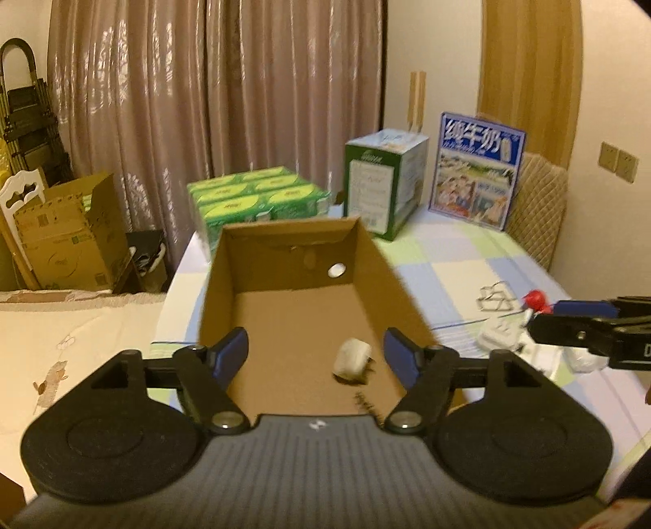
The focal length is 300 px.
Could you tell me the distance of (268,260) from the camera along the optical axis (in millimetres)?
482

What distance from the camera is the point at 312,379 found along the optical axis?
368mm

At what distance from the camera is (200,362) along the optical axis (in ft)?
0.291

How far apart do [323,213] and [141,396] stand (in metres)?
0.598

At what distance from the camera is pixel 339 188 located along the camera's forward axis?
1.630 metres

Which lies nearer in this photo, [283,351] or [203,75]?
[283,351]

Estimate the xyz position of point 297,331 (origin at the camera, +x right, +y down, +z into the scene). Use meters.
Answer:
(-0.031, 0.109, 0.441)

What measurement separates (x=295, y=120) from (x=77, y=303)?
4.210ft

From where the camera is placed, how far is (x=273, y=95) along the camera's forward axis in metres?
1.379

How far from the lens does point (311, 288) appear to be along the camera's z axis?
1.716 feet

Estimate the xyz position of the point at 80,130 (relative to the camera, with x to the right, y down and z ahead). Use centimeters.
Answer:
(-136.4, -72.7, 123.1)

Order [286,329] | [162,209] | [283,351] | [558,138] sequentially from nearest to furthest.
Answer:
[283,351] → [286,329] → [558,138] → [162,209]

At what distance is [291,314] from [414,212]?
1.661 feet

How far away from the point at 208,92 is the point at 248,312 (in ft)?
4.080

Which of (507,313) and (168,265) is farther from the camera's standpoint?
(168,265)

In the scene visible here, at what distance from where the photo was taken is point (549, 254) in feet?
2.992

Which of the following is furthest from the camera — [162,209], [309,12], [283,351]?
[162,209]

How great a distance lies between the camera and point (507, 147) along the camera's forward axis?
0.616 meters

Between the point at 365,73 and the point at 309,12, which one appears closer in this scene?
the point at 309,12

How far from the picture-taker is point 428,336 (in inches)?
10.46

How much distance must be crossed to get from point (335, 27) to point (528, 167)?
3.609 feet

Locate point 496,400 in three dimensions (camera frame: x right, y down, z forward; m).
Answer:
(0.044, 0.035, 0.060)

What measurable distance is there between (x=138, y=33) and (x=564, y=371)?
6.523ft
